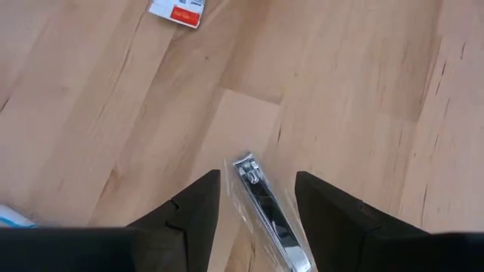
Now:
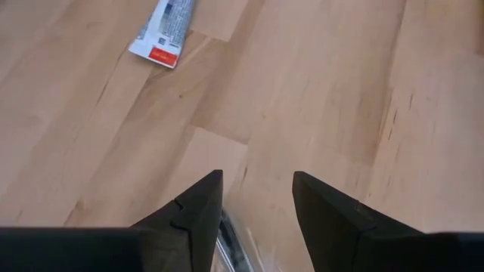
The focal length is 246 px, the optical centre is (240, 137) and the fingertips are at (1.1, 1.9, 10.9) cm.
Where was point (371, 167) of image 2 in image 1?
[416, 124]
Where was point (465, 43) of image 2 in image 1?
out of view
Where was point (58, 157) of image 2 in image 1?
[89, 127]
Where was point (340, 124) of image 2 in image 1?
[380, 80]
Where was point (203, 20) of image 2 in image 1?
out of view
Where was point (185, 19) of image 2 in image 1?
out of view
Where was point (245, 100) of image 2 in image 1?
[275, 59]
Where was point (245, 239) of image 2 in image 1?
[282, 200]
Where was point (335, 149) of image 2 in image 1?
[375, 107]
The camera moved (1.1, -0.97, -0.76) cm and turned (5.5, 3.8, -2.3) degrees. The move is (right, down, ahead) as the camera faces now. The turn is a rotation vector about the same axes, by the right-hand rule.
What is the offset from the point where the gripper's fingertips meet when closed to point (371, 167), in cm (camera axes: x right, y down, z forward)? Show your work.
In image 1: (416, 124)
Lens distortion: small
With the camera's turn undone = (416, 124) rotated by (-5.5, -3.8, 2.3) degrees = (392, 154)
Disparity in x = 392 - 371 = 21 px
Pixels from centre = 392 - 240 = 152 px
Depth = (focal length * move right - pixels from centre * move ahead) / disparity = (246 * 1.1 - 152 * (-0.76)) / 21 = (270.6 - (-115.52)) / 21 = 386.12 / 21 = 18.4 cm
Right of the camera = (x - centre x) * depth / focal length = (371 - 240) * 18.4 / 246 = 9.8 cm
Down from the camera = (y - centre y) * depth / focal length = (167 - 137) * 18.4 / 246 = 2.2 cm
Offset = (right, down, depth) - fingertips = (9.8, 2.2, 18.4) - (1.1, 1.9, 10.9) = (8.7, 0.3, 7.5) cm
Would closing now pinch that exact spot? no
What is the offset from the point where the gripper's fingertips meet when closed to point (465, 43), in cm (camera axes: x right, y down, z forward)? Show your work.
In image 1: out of view, so can't triangulate
Depth ~ 21.6 cm
Right of the camera ~ 20.0 cm
Down from the camera ~ -8.4 cm
Offset = (right, down, depth) - fingertips = (20.0, -8.4, 21.6) - (1.1, 1.9, 10.9) = (18.9, -10.3, 10.7) cm
Would closing now pinch that exact spot? no
